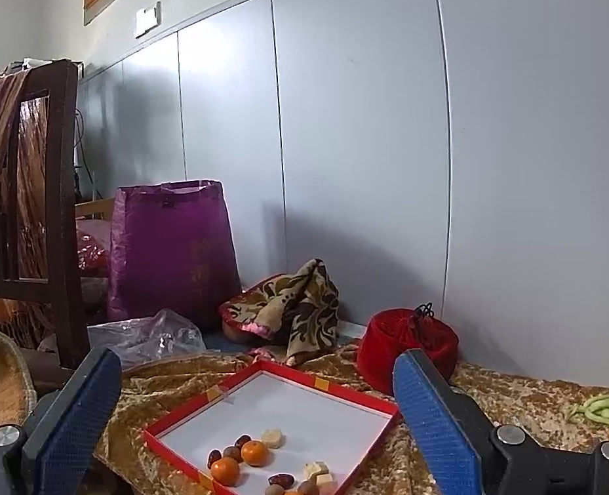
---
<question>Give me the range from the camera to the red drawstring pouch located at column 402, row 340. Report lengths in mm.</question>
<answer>636mm.</answer>
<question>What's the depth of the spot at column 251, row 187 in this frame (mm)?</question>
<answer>959mm or so.</answer>
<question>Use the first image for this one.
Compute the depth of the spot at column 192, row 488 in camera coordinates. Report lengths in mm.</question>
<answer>The spot at column 192, row 488 sits about 422mm away.</answer>
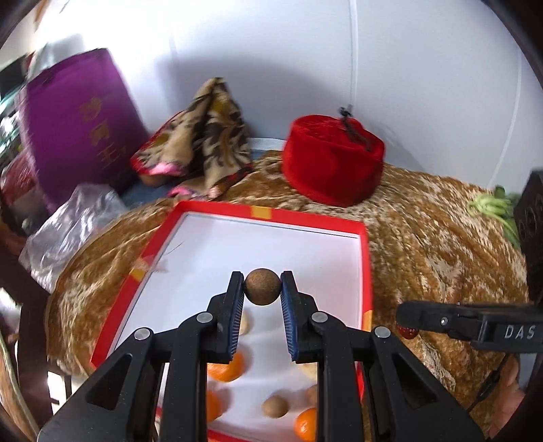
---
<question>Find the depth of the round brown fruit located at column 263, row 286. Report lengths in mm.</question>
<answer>Estimated at 104mm.</answer>
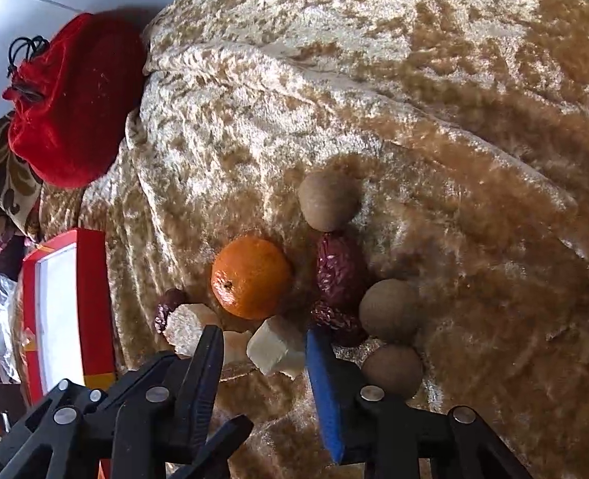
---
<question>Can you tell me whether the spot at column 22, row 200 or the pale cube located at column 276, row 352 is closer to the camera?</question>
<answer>That's the pale cube located at column 276, row 352.</answer>
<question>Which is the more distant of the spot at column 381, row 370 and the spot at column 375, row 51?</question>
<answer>The farther one is the spot at column 375, row 51.</answer>
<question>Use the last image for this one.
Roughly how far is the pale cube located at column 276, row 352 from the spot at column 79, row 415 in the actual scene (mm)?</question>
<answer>I get 75mm.</answer>
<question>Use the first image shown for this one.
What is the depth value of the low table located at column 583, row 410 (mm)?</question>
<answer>The camera is 497mm from the low table located at column 583, row 410.</answer>
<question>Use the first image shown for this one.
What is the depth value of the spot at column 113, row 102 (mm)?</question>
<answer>Its depth is about 1323mm.</answer>
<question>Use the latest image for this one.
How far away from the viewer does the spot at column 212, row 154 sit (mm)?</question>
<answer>Its depth is about 156mm.</answer>
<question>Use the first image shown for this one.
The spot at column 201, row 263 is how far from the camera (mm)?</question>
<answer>Close to 752mm.</answer>
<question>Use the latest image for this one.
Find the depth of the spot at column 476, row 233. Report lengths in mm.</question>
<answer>93mm, roughly.</answer>
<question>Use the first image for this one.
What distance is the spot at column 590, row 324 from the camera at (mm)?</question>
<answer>About 539mm from the camera.</answer>
